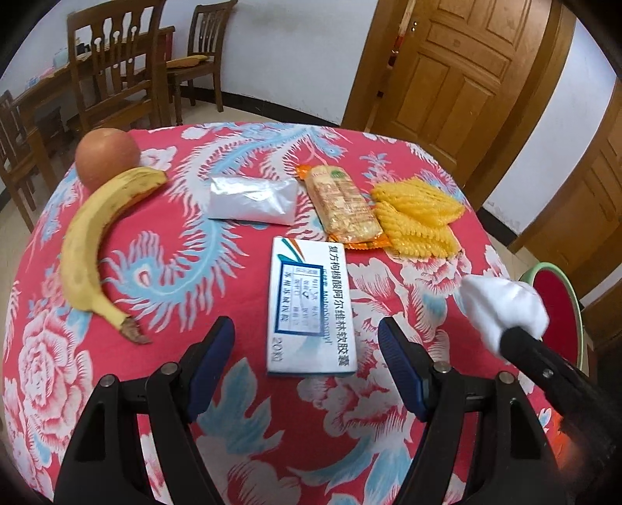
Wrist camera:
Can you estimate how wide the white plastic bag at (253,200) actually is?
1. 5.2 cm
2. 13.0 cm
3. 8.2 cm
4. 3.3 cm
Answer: 4.
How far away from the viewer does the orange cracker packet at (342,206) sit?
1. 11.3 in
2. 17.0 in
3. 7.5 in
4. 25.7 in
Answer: 3.
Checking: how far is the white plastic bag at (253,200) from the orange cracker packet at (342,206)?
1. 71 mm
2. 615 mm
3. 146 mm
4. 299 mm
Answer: 1.
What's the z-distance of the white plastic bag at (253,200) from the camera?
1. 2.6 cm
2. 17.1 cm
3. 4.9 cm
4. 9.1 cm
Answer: 2.
